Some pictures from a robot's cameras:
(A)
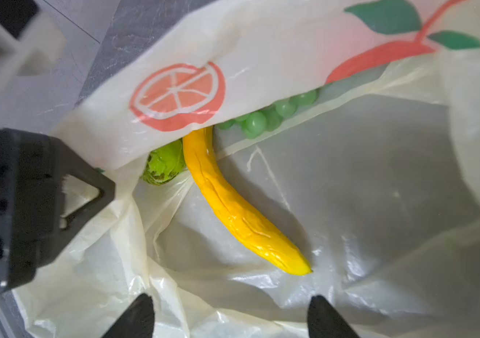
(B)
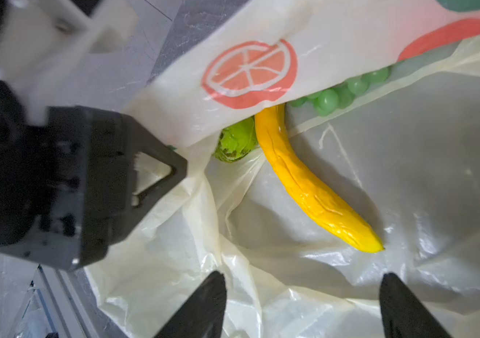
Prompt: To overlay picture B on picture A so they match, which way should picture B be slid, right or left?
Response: left

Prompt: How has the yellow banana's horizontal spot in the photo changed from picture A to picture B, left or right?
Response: right

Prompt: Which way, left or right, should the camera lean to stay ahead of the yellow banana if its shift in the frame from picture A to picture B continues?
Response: right

